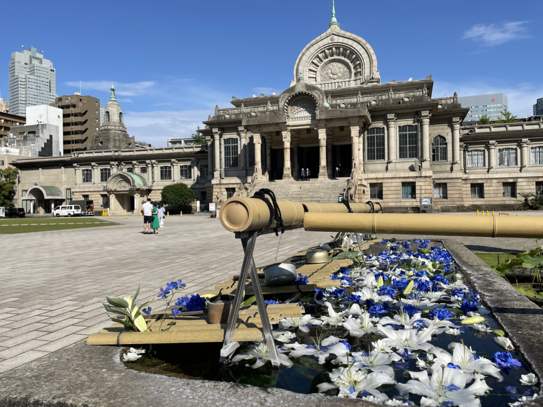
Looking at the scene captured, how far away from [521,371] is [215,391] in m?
1.89

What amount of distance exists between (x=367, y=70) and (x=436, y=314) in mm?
46830

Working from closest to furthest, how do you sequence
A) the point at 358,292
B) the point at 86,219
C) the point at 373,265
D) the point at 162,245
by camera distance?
the point at 358,292 < the point at 373,265 < the point at 162,245 < the point at 86,219

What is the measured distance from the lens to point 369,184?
129 ft

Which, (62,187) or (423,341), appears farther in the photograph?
(62,187)

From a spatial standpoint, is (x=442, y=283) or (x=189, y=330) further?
(x=442, y=283)

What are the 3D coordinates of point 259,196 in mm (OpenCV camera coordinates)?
(-73, -46, 2527)

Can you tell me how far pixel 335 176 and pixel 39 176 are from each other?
47.3m

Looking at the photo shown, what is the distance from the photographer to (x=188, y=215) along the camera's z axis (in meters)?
44.8

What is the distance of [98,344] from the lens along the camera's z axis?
2.94m

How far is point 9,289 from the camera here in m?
6.62

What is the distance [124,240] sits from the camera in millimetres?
15562

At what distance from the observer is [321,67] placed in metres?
49.2

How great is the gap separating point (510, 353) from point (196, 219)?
31812 millimetres

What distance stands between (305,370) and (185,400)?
977 millimetres

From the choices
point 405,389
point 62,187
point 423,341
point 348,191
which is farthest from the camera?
point 62,187

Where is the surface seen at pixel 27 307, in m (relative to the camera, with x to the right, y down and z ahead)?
(-3.29, 1.41, 5.39)

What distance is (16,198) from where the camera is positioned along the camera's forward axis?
64.0 metres

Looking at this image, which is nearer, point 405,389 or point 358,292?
point 405,389

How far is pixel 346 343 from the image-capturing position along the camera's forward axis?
2.90 metres

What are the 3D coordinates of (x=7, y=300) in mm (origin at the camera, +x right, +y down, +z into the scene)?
(-3851, 1420, 5828)

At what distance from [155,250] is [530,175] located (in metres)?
41.0

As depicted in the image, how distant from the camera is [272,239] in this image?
15.2 meters
